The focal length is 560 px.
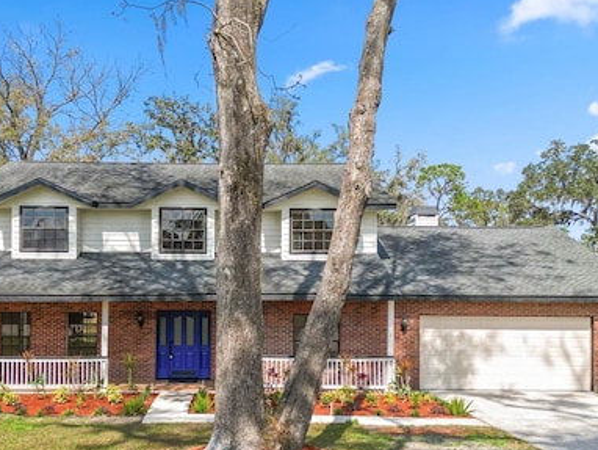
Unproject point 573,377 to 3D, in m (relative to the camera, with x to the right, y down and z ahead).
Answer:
(7.09, 4.01, 15.22)

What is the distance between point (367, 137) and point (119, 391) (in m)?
8.34

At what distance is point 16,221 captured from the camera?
15.0 meters

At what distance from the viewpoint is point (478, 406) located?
1276 centimetres

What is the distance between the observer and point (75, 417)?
10.4 metres

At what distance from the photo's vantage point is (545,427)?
35.5 ft

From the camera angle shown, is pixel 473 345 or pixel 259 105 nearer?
pixel 259 105

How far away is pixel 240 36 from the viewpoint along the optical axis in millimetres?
7243

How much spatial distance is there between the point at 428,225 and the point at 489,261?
184 inches

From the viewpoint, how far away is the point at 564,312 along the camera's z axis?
15.2 m

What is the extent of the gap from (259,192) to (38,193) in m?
10.3

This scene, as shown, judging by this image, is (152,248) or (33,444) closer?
(33,444)

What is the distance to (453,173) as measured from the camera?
47030mm

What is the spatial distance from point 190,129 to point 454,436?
27.9 meters

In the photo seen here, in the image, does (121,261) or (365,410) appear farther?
(121,261)

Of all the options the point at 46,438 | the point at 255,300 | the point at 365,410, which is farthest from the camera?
the point at 365,410

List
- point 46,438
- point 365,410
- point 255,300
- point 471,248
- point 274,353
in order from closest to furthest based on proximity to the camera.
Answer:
point 255,300
point 46,438
point 365,410
point 274,353
point 471,248

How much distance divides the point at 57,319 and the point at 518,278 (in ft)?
40.8

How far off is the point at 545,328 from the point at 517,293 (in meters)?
1.41

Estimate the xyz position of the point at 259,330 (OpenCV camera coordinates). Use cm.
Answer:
(-53, 137, 715)

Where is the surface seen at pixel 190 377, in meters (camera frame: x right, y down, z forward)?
(-2.90, 4.05, 14.30)

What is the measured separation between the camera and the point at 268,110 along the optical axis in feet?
24.1

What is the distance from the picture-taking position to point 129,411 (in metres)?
10.7
